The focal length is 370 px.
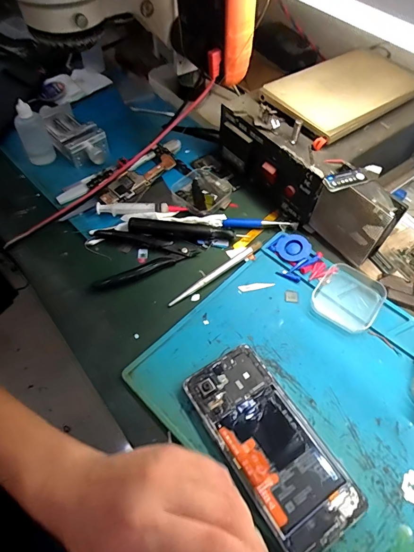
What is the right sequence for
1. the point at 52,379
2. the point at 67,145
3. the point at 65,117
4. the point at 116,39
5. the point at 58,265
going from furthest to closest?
the point at 52,379, the point at 116,39, the point at 65,117, the point at 67,145, the point at 58,265

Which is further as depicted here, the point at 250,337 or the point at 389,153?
the point at 389,153

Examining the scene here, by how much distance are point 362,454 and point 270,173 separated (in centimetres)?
30.6

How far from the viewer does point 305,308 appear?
0.385 metres

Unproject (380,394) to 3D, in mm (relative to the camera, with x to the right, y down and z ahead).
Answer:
(161, 110, 338)

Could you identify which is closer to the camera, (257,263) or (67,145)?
(257,263)

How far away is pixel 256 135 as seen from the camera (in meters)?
0.425

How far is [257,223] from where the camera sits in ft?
1.463

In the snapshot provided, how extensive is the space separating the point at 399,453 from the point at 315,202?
0.256 metres

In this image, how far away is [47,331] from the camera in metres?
1.171

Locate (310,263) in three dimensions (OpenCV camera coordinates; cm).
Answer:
(11.6, -1.4, 40.8)

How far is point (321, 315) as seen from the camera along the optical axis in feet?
1.253

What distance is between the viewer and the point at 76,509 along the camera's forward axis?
0.231 metres

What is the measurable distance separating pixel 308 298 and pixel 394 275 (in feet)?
0.363

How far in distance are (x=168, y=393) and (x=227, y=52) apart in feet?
1.056

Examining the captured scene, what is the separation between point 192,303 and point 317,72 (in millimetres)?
331

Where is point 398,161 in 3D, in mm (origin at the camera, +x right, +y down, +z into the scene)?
(263, -157, 503)

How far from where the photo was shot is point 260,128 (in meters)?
0.418

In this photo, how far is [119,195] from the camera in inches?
18.60

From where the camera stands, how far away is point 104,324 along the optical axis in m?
0.375

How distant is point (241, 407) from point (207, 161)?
33.8 centimetres

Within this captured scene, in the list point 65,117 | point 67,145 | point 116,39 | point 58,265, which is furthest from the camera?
point 116,39
